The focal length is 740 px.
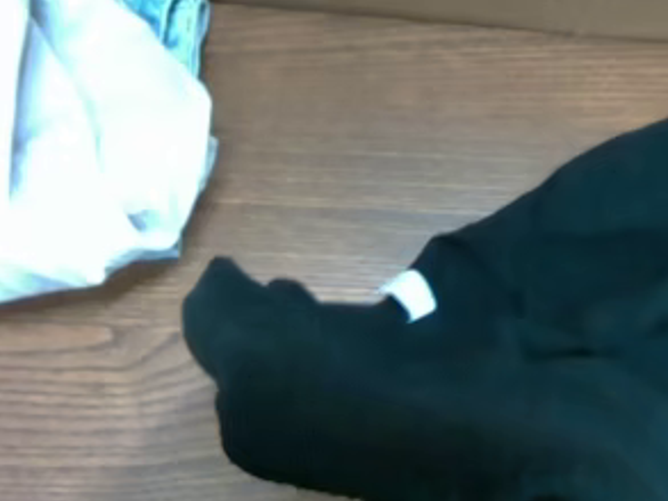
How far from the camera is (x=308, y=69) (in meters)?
0.560

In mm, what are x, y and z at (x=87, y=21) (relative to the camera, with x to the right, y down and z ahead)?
(-147, -141, 481)

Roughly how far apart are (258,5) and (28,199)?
251 mm

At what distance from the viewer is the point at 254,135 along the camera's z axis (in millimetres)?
541

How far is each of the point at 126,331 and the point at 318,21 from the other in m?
0.266

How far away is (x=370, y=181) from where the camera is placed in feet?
1.725

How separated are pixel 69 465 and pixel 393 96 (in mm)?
319

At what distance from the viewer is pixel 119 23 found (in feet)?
1.563

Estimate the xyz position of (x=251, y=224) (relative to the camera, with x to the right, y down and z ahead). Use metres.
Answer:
(-0.052, -0.018, 0.516)

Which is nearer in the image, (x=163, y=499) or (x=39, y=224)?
(x=39, y=224)

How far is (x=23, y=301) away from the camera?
1.647ft

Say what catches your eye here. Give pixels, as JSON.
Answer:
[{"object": "small white label", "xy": [406, 297]}]

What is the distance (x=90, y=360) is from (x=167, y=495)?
9.5 centimetres

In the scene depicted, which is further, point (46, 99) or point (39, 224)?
point (46, 99)

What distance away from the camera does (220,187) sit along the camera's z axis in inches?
20.73

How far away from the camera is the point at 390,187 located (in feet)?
1.716

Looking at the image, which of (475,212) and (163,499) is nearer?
(163,499)

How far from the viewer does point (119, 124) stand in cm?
44.3
